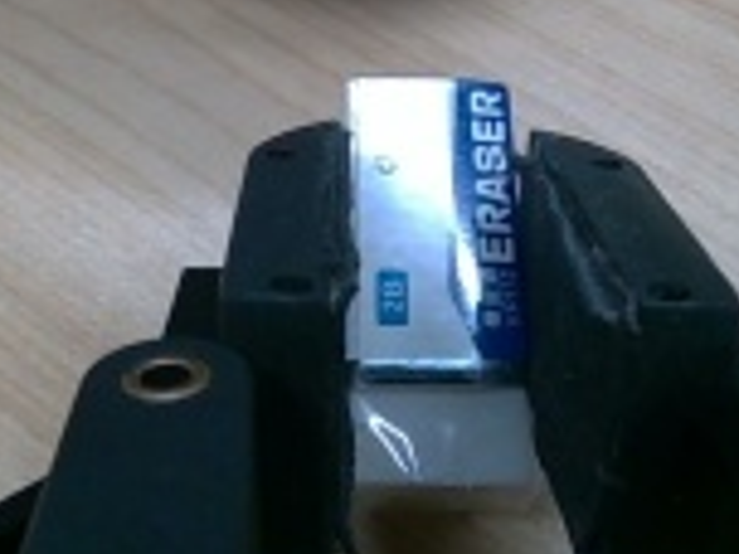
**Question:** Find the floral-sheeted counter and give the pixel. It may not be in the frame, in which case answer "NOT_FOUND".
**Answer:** NOT_FOUND

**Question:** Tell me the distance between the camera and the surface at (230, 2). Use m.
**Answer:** 0.138 meters

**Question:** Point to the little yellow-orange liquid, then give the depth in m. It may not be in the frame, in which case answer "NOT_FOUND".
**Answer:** NOT_FOUND

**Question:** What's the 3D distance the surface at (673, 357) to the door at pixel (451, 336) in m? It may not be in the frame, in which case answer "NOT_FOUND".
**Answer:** NOT_FOUND

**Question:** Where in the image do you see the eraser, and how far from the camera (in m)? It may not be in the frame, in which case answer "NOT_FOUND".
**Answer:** (439, 255), 0.096 meters

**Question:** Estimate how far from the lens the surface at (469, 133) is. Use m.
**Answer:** 0.100 meters

